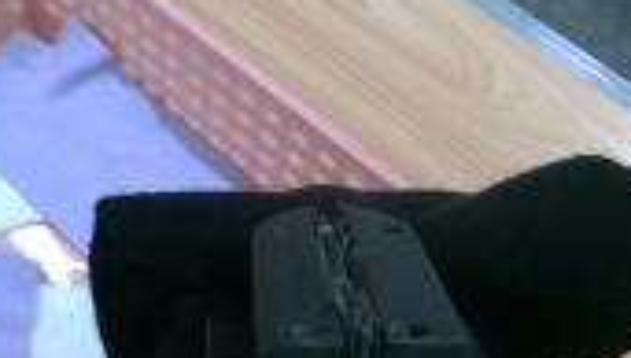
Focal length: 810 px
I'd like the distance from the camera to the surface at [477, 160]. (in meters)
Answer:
Around 0.420 m.
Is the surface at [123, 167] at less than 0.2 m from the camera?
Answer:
no
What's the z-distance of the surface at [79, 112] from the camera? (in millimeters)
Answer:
394 mm, roughly.
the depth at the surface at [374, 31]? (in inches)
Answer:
About 18.0 in.
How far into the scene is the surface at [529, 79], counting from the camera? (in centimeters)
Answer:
45.0 cm from the camera.
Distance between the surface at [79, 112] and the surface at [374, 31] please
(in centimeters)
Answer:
16.9 cm
